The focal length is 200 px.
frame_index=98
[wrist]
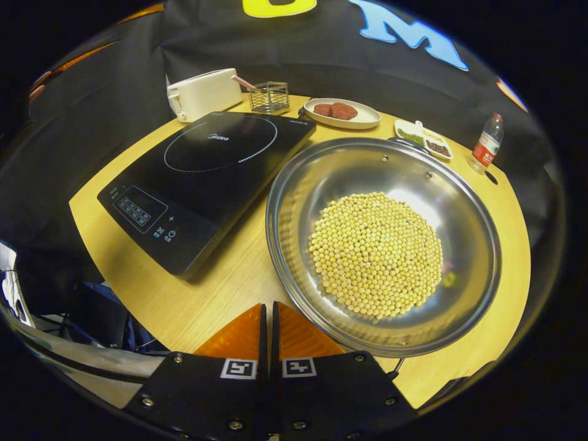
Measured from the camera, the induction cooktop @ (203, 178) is 22.2cm away.
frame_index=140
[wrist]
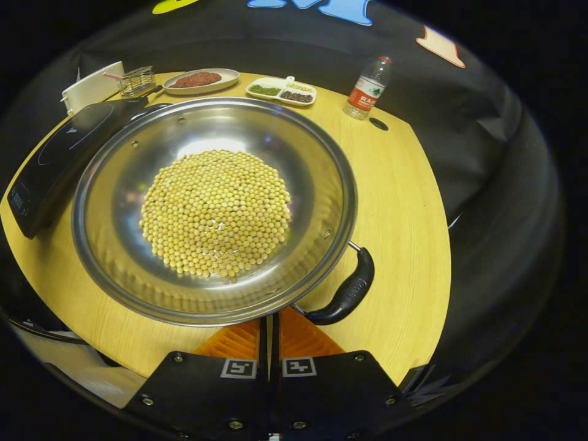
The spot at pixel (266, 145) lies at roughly 20.3cm from the camera.
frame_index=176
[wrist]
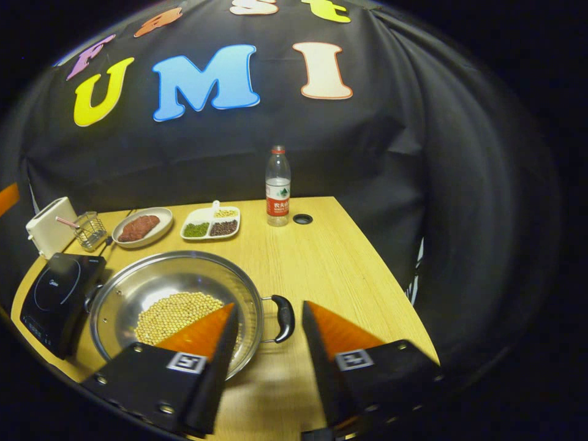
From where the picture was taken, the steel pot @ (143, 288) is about 24.5cm away.
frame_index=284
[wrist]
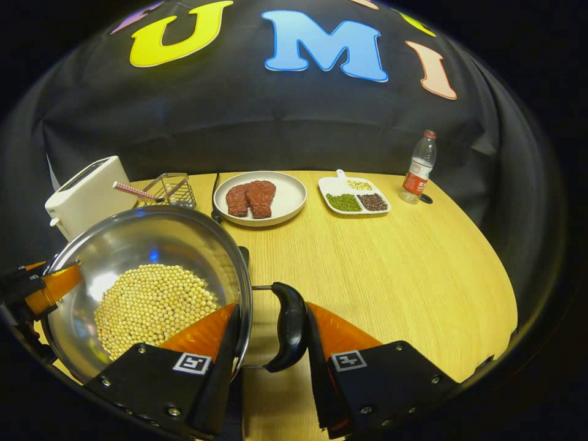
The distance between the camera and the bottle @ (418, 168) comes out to 39.8cm.
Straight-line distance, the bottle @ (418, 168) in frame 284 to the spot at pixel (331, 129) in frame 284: 25.2cm.
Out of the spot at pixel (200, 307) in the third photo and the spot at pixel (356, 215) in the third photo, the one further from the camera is the spot at pixel (356, 215) in the third photo.
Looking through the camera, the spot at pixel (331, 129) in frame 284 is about 47.6cm away.
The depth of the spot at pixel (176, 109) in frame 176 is 41.9cm.
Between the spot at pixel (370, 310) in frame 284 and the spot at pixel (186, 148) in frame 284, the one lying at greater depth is the spot at pixel (186, 148) in frame 284.
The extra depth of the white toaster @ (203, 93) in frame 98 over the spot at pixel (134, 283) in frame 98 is 21.3cm.
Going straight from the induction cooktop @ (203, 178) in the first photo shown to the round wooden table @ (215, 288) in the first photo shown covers 15.1cm.
